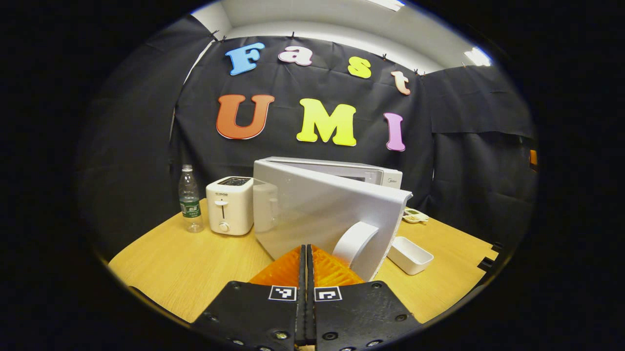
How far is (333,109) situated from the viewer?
0.797m

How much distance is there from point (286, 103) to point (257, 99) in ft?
0.540

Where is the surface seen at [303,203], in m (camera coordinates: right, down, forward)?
(-0.007, 0.037, 0.191)

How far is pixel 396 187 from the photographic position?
0.395m

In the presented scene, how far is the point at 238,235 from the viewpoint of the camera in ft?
1.243

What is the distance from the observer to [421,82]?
0.872m

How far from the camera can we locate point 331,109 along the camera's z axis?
0.795 meters

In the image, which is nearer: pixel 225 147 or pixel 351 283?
pixel 351 283

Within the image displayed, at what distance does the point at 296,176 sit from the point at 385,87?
109.0 centimetres

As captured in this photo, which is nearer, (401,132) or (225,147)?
(225,147)

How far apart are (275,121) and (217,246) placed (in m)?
0.680

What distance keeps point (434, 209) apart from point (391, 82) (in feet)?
3.676

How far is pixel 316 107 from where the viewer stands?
77.5 centimetres

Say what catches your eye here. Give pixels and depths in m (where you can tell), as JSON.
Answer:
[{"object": "round handle", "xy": [355, 241], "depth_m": 0.115}, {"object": "clear bottle", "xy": [190, 200]}, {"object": "white toaster", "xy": [229, 204], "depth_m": 0.356}]

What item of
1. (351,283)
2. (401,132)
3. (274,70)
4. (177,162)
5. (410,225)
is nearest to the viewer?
(351,283)

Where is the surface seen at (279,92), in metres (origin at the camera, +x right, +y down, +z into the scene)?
(-0.164, -0.528, 0.730)

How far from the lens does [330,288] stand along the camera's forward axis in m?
0.066

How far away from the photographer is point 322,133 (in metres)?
0.794
